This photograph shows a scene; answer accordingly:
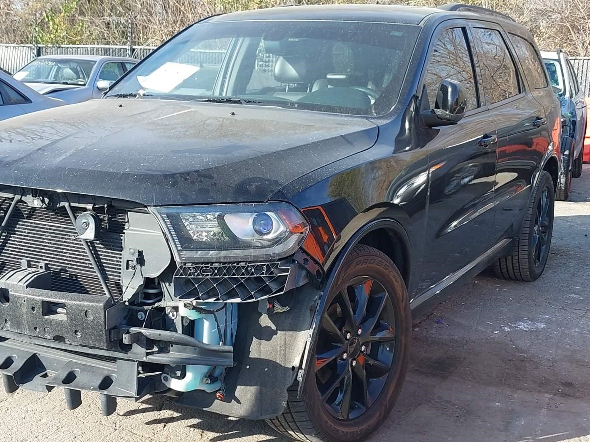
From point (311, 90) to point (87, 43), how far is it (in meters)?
22.6

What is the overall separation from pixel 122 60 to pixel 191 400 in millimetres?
12009

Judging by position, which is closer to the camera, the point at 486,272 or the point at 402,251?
the point at 402,251

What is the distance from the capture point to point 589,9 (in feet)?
61.5

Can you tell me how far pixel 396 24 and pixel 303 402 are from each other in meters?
2.30

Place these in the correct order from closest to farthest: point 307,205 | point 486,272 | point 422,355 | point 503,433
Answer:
1. point 307,205
2. point 503,433
3. point 422,355
4. point 486,272

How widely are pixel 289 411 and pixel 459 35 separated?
2.72m

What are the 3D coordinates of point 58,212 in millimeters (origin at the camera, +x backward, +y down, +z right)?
(-3359, -31, -954)

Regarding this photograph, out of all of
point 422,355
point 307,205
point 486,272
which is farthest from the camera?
point 486,272

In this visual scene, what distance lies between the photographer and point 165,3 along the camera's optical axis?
2432cm

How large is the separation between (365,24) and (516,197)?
6.35 feet

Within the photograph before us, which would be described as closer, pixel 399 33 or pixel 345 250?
pixel 345 250

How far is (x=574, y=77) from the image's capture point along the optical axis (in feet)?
38.0

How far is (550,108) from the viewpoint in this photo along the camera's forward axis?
22.3ft

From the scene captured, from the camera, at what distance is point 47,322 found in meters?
3.21

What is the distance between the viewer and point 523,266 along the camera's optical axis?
6558 millimetres

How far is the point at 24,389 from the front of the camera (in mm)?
3463

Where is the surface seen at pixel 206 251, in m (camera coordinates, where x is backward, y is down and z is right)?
(-3.05, 0.11, -0.32)

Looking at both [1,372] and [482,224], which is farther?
[482,224]

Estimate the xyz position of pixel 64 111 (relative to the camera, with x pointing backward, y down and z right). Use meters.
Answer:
(-4.30, -0.56, -1.19)

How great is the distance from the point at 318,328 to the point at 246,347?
0.29 meters

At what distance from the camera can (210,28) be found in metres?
5.13

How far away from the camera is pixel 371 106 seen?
417cm
